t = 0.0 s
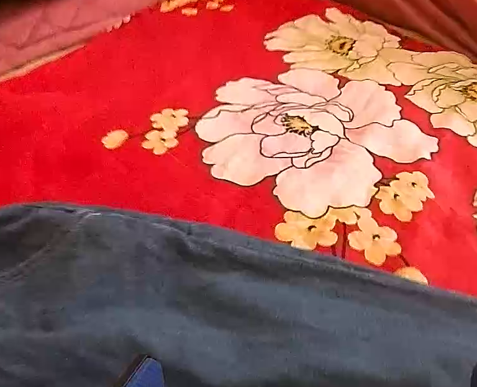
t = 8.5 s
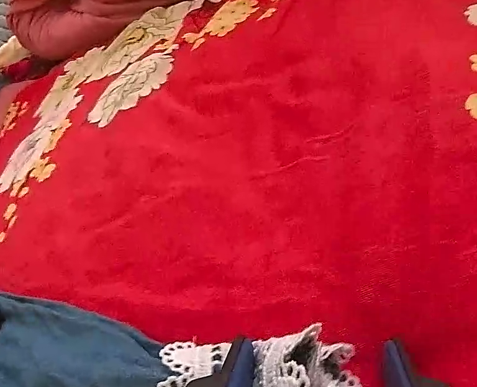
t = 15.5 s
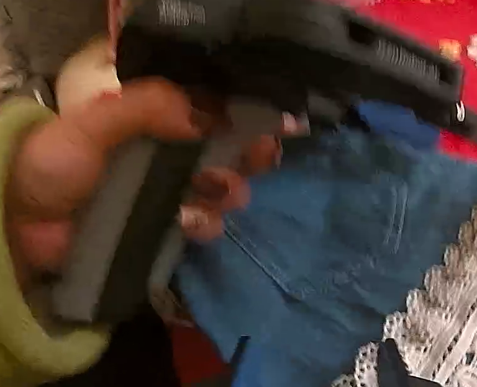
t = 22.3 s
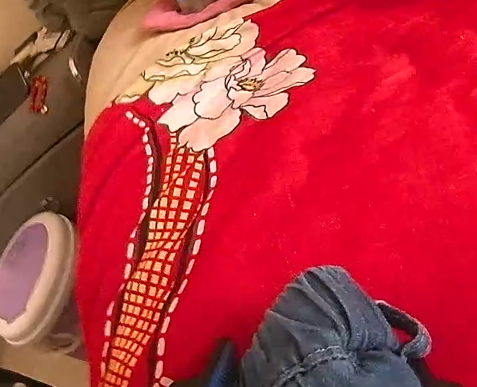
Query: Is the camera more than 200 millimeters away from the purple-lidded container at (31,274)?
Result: Yep
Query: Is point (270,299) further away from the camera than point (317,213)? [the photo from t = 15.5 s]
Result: Nope
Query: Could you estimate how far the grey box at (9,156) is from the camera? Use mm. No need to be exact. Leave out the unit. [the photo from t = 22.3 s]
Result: 606
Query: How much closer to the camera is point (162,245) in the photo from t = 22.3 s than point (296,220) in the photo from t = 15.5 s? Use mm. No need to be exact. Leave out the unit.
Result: 36
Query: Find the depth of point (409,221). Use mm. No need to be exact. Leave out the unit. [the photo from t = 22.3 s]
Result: 134
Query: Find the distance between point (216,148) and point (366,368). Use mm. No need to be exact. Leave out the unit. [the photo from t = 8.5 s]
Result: 158
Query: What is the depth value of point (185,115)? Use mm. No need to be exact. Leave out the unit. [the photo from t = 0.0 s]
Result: 275
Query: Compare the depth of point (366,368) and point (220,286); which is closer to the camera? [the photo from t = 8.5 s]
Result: point (366,368)
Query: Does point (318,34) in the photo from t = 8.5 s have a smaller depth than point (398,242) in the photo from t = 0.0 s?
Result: Nope
